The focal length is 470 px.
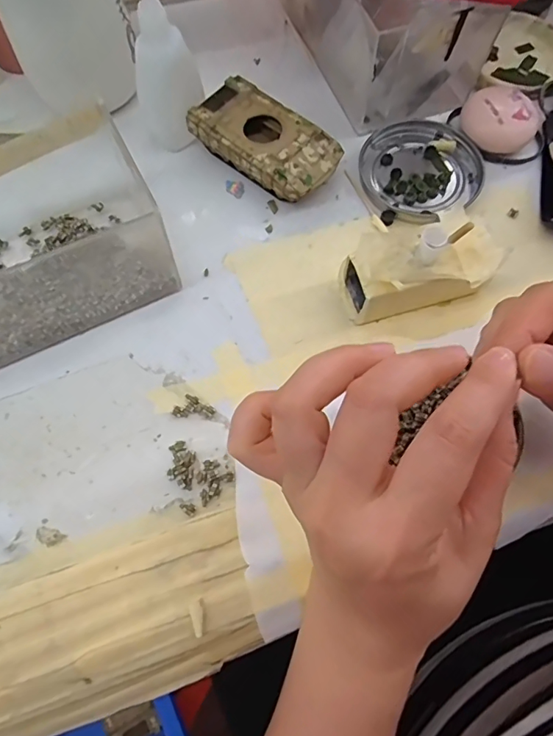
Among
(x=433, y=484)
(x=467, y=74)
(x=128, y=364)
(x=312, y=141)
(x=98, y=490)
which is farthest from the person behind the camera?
(x=467, y=74)

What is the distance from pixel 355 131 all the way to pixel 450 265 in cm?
13.9

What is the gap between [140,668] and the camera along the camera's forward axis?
0.210 meters

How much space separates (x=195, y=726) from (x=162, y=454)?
11.89 inches

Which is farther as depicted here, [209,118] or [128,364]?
[209,118]

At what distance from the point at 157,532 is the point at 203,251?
0.541 feet

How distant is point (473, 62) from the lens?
332mm

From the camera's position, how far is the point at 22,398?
0.844 ft

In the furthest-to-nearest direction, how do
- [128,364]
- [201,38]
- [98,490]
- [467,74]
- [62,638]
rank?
[201,38] > [467,74] > [128,364] > [98,490] > [62,638]

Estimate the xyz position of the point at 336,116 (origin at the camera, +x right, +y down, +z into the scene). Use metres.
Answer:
(0.043, -0.180, 0.333)

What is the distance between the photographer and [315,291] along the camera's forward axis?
281 mm

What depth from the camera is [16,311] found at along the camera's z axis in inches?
10.51

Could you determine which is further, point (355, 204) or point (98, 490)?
point (355, 204)

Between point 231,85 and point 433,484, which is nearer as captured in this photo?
point 433,484

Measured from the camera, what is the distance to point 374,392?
14.6 centimetres

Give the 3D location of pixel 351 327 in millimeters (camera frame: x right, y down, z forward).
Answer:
(43, -23, 271)

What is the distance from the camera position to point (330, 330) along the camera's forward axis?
27.0 centimetres

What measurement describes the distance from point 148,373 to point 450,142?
250mm

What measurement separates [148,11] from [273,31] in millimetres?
150

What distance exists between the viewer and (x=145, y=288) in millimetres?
267

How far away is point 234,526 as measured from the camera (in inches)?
9.09

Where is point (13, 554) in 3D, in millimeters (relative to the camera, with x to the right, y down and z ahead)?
(-129, 92, 230)

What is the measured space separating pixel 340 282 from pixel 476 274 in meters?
0.076
